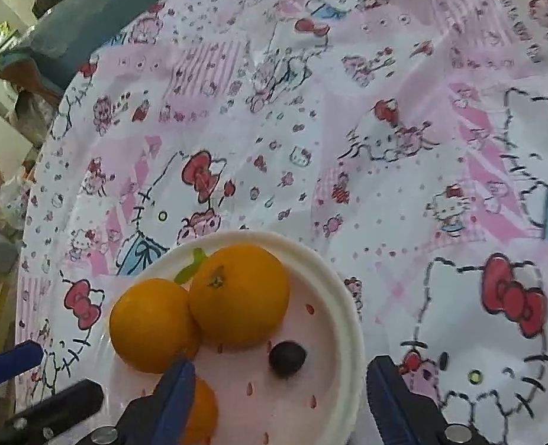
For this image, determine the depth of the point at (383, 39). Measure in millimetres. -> 335 millimetres from the camera.
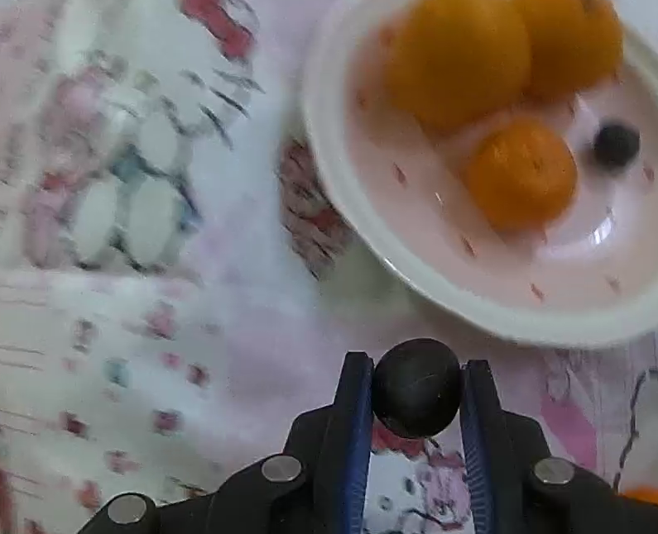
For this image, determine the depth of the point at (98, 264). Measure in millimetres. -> 168 millimetres from the camera.
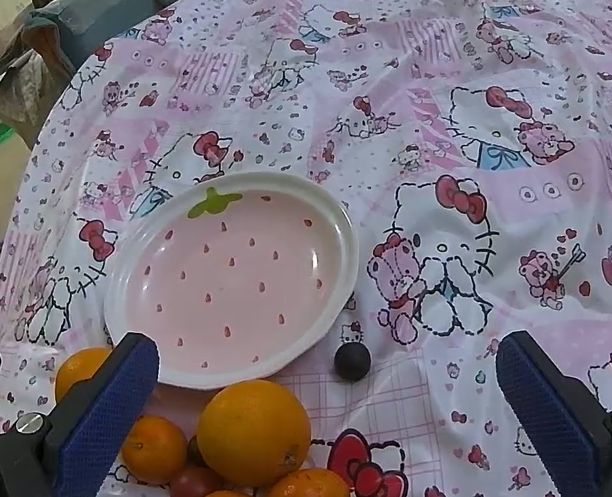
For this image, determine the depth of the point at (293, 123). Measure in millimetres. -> 414 millimetres from the camera.
